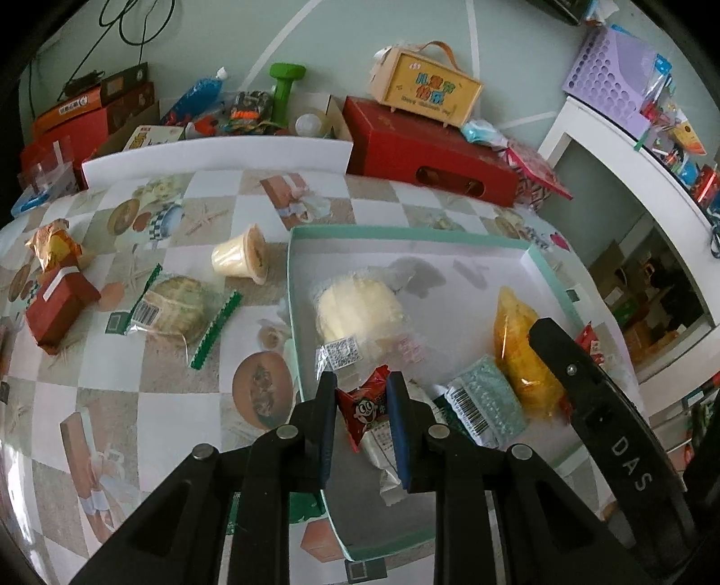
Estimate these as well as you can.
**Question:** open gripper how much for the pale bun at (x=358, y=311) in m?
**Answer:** roughly 0.052m

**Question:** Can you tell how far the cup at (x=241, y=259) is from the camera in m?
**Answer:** roughly 0.180m

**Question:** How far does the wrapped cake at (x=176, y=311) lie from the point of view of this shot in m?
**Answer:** roughly 0.155m

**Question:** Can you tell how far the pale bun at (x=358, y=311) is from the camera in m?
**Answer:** roughly 0.161m

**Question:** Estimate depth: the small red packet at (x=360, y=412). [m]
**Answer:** roughly 0.115m

